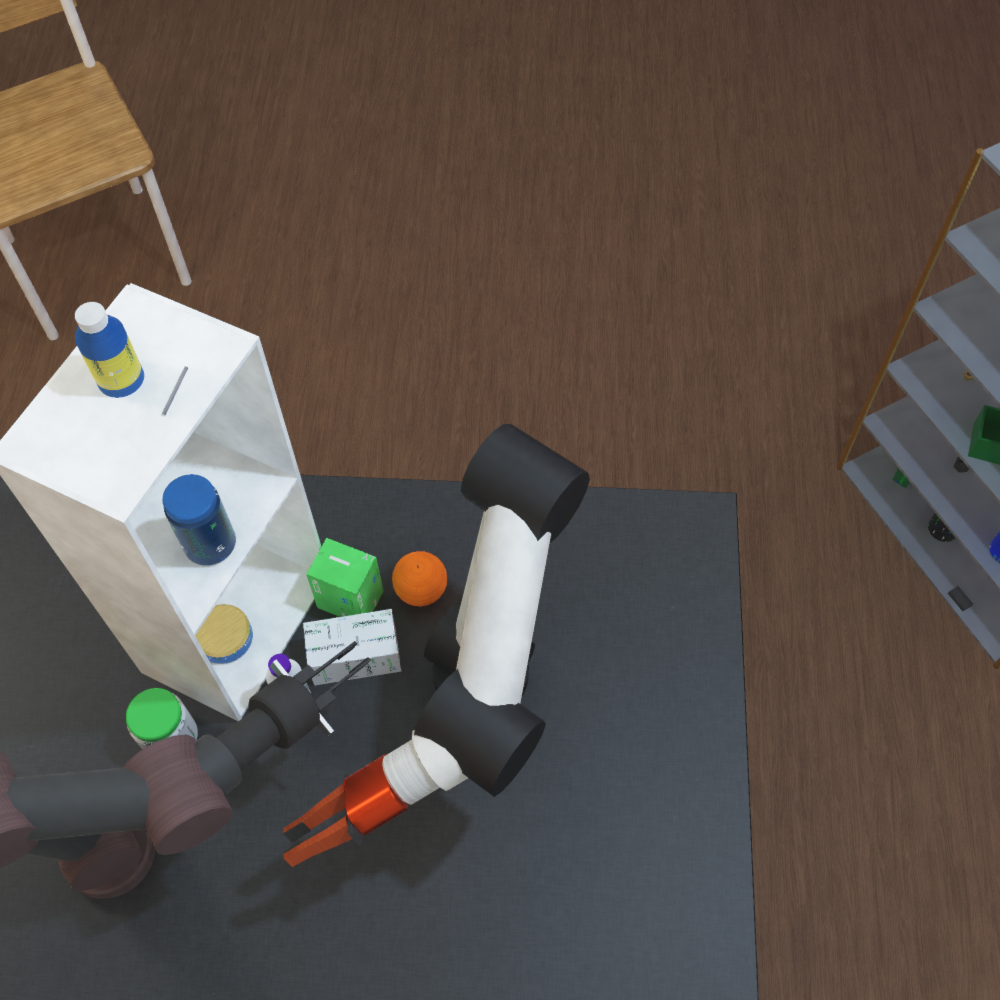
**What's the range from the camera to the jar near (199, 519)? Report lengths in centimeters. Return JSON.**
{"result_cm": 149}

**How far back from the lens is the can near (225, 634)? Report lengths in centimeters. Return JSON.**
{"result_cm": 184}

**distance the bottle near (107, 351) and the box near (347, 630)
Report lengths in centimeters. Return JSON.**
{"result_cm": 65}

**Camera-to-box near (347, 630) range? Report lengths in centimeters. Return JSON.**
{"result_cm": 181}

**What's the camera's distance to pixel (74, 670)? Report lengths in centimeters. Return JSON.**
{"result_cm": 186}

**depth from camera for the bottle near (107, 351)
Report lengths in centimeters. Return JSON.**
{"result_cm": 129}

**Order pixel (384, 610) and pixel (541, 199) by distance to the camera: which is closest? Return JSON.**
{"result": "pixel (384, 610)"}

